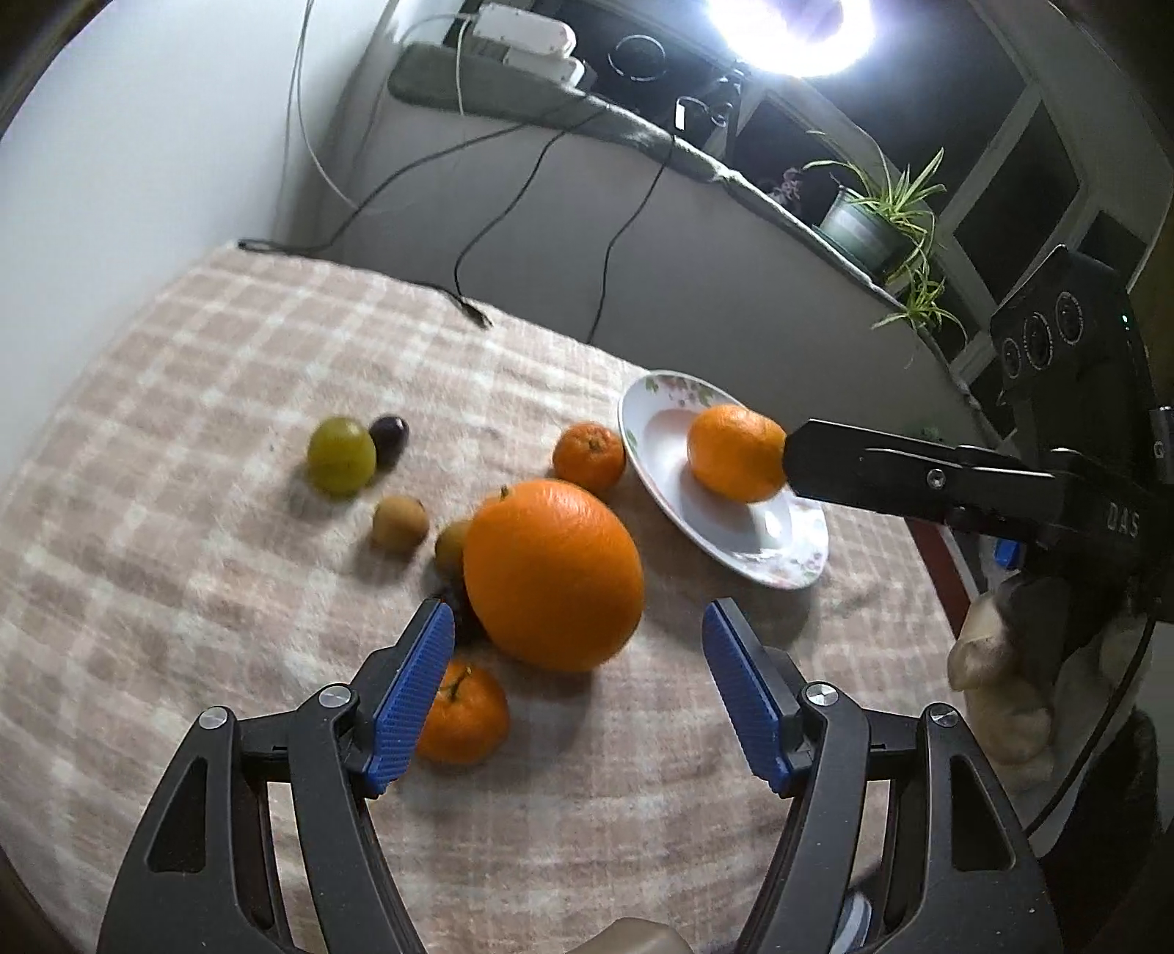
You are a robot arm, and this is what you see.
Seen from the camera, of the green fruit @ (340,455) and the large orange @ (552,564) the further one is the green fruit.
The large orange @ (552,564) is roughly 63 mm across.
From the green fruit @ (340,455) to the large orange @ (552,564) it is 105 mm.
